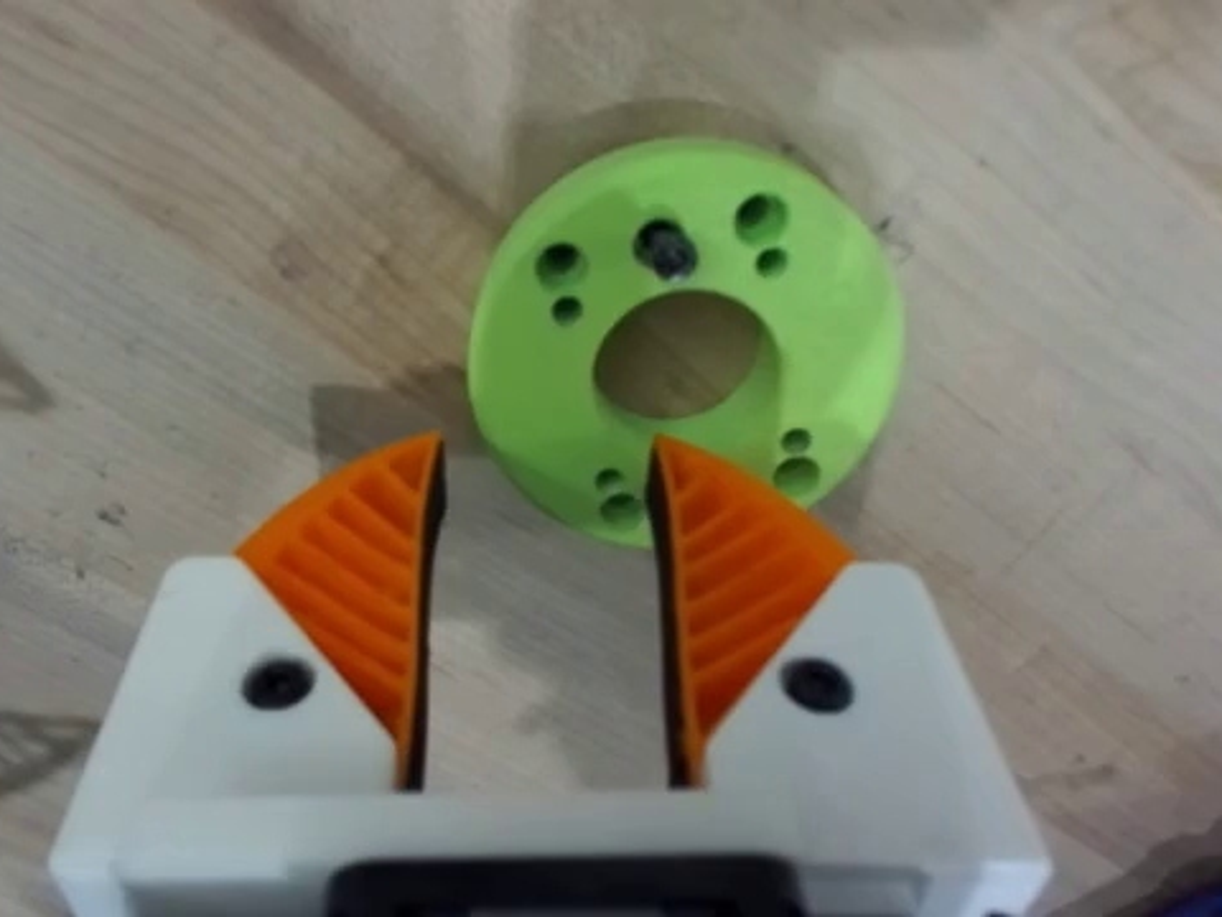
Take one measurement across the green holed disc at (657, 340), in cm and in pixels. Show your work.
Physical size ≈ 8.9 cm
Opposite edges: (470, 387), (892, 282)
Size in the image = √((892 - 470)² + (387 - 282)²) = 435 px
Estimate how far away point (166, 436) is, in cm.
21.9
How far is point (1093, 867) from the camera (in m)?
0.288
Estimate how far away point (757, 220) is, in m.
0.178
